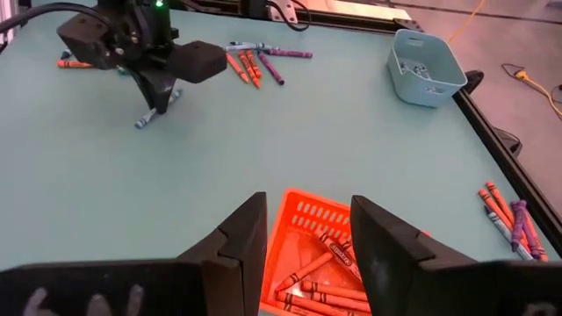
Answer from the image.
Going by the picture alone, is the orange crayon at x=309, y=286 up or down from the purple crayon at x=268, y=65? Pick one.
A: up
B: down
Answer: B
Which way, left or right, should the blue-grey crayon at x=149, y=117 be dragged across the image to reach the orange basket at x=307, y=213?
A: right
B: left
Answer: A
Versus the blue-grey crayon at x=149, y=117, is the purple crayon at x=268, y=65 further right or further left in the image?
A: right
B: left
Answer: A
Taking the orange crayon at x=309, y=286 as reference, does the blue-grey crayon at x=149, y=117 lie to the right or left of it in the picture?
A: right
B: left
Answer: B
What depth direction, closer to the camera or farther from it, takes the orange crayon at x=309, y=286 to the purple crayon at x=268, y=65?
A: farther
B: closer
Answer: A
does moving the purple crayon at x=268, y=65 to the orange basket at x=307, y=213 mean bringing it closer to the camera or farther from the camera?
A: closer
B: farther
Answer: A
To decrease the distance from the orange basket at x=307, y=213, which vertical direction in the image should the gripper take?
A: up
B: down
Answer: B
